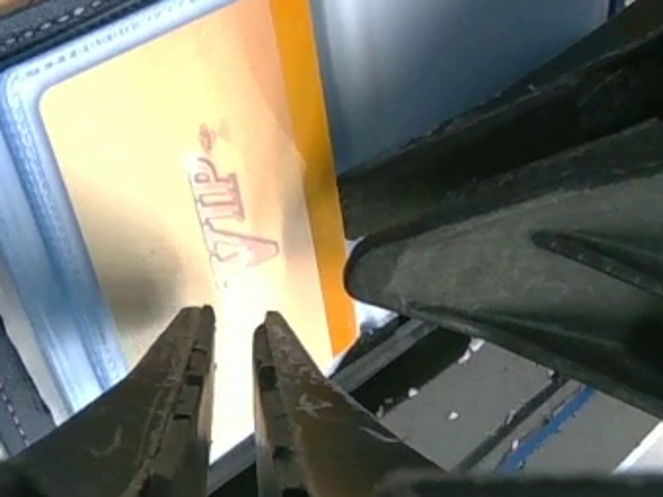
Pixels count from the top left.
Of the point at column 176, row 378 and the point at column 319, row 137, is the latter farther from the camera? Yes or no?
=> yes
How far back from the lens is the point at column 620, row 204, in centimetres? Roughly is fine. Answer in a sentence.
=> It's roughly 15 cm from the lens.
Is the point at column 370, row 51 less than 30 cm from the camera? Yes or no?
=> yes
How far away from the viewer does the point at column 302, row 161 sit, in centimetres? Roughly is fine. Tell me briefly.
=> Roughly 16 cm from the viewpoint.
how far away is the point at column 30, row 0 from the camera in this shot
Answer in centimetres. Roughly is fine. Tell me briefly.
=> 12 cm from the camera.
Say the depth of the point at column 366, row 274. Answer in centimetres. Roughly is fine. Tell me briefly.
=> 16 cm from the camera.
